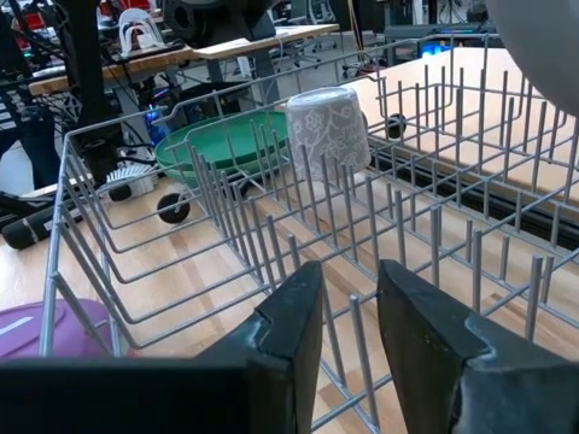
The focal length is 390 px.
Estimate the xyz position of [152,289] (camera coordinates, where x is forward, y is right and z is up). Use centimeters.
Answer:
(43.3, -14.7, -7.9)

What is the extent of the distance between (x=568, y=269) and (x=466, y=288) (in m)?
0.093

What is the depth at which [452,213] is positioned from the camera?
442 millimetres

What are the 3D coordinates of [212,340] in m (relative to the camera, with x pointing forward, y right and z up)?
(0.347, -0.066, -0.108)

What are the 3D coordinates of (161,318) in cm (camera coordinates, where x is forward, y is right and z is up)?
(38.4, -12.2, -9.8)

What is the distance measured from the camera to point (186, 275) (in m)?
0.445

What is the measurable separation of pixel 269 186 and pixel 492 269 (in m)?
0.336

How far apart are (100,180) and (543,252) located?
681 millimetres

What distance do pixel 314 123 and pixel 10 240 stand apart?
0.513 m

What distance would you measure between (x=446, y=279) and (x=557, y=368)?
339 millimetres

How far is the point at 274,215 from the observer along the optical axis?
520 millimetres

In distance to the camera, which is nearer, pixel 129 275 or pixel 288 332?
pixel 288 332

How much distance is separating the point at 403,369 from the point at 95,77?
0.667 m

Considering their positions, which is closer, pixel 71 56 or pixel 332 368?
pixel 332 368

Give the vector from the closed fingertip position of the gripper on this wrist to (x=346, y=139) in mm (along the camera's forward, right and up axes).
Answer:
(300, 43, 100)

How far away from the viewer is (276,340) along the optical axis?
63 mm

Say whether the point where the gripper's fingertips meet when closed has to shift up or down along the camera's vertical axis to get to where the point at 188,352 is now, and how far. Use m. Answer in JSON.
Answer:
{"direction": "down", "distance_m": 0.098}

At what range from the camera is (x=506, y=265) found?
1.089 ft

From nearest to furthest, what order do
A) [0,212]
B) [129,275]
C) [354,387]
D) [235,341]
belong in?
[235,341], [354,387], [129,275], [0,212]

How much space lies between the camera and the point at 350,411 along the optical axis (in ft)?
0.874

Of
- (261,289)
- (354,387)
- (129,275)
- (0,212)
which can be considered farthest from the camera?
(0,212)

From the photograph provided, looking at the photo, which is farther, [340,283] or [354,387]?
[340,283]

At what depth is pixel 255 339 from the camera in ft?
0.210

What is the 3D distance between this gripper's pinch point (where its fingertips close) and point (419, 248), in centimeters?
31.0

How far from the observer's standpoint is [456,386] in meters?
0.061

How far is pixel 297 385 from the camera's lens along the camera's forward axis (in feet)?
0.225

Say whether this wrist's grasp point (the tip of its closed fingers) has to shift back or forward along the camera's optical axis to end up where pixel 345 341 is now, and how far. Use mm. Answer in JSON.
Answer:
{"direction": "forward", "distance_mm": 209}
